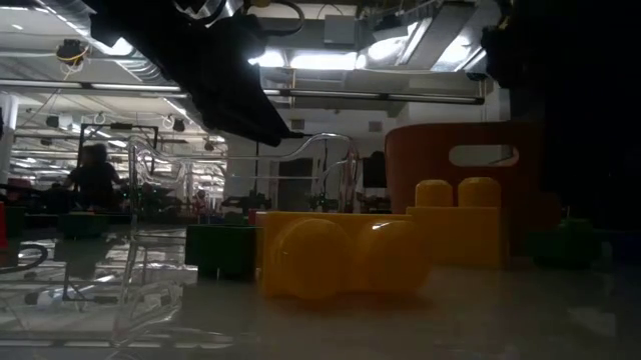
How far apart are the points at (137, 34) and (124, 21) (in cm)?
1.6
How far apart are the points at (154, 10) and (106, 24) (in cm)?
5.1
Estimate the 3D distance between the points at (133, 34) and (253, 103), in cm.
13.3
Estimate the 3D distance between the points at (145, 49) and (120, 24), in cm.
3.0
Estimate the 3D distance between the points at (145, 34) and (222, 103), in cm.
10.6
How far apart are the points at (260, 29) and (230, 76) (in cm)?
8.4
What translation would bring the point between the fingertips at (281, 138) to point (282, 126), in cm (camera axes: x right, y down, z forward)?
0.4, -1.0, -2.5
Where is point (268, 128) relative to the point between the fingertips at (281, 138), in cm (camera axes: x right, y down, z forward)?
-1.0, -0.6, -3.3
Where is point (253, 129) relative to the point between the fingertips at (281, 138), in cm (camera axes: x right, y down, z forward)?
-3.5, -1.2, 1.4
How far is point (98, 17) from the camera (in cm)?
32.1
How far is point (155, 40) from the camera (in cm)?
32.0
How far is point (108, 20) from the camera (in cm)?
32.1
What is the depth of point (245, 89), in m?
0.333
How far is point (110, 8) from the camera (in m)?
0.314
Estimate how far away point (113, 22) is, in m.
0.322
